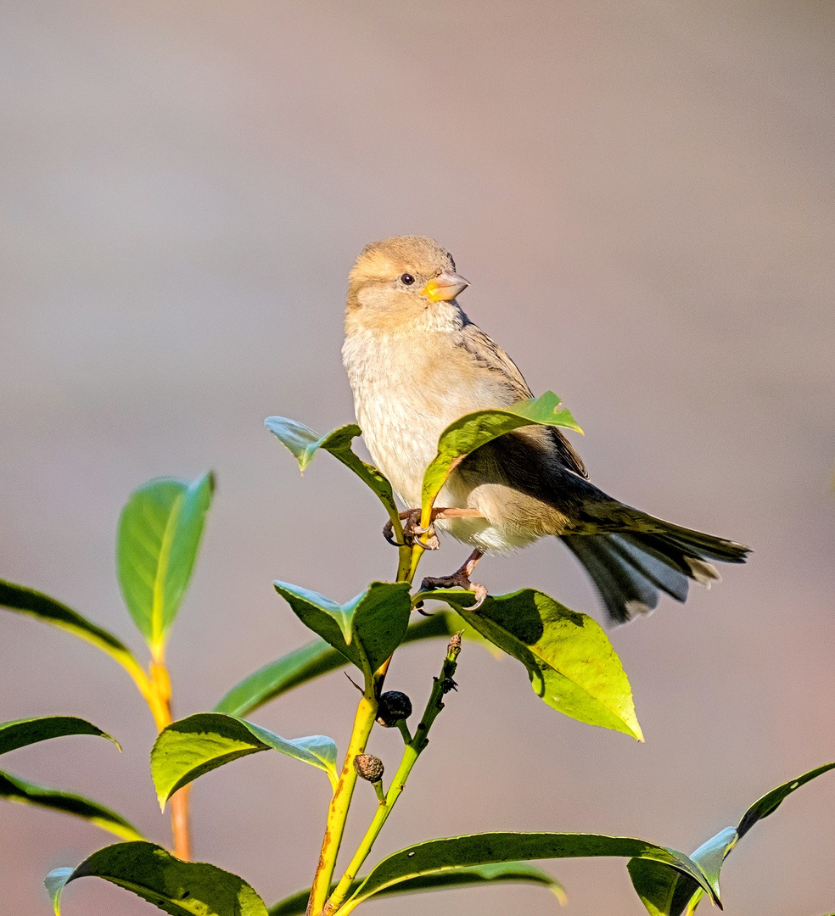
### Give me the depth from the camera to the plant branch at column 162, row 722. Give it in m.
0.412m

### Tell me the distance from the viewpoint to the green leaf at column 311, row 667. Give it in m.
0.418m

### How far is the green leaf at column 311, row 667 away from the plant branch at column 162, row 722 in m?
0.042m

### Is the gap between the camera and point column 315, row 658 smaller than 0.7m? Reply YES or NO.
YES

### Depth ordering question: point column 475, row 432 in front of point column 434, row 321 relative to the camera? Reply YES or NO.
YES

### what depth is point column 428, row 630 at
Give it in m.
0.428m

